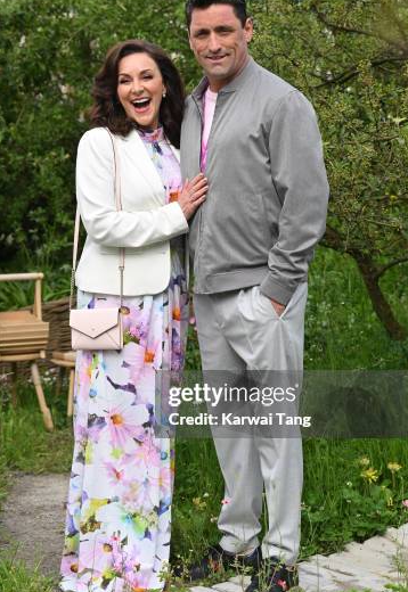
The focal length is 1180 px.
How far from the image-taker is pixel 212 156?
14.4 ft

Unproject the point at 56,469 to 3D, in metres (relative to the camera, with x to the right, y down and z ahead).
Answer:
(-0.80, 0.94, 6.40)

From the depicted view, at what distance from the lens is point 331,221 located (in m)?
6.23

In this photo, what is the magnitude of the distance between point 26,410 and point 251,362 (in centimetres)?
317

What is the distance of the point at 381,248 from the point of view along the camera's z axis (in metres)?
5.82

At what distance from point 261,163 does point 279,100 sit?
0.77 feet

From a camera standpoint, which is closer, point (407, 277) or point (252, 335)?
point (252, 335)

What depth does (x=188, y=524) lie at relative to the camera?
199 inches

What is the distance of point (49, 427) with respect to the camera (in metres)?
7.01

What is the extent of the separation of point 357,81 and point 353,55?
0.14 m

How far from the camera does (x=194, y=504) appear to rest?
534 centimetres

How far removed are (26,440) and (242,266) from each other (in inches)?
106

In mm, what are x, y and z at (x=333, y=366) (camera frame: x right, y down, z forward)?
(713, 386, 6504)

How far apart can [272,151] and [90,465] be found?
143cm

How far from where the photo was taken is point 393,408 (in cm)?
597

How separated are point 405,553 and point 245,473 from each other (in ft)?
2.78

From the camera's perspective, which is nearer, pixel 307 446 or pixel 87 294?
pixel 87 294

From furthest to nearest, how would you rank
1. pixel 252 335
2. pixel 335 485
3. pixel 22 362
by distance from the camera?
pixel 22 362 > pixel 335 485 > pixel 252 335

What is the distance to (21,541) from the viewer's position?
527 centimetres

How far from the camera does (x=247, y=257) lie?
439 cm

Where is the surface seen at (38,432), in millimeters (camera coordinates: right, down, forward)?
(-967, 794, 6886)

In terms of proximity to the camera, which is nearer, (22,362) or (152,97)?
(152,97)

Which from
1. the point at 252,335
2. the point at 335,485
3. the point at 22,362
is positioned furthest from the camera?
the point at 22,362
